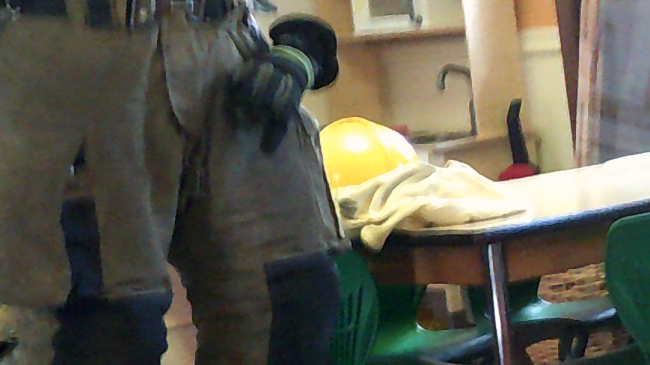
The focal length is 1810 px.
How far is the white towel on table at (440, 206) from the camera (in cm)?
345.1
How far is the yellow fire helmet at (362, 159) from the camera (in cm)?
418.4
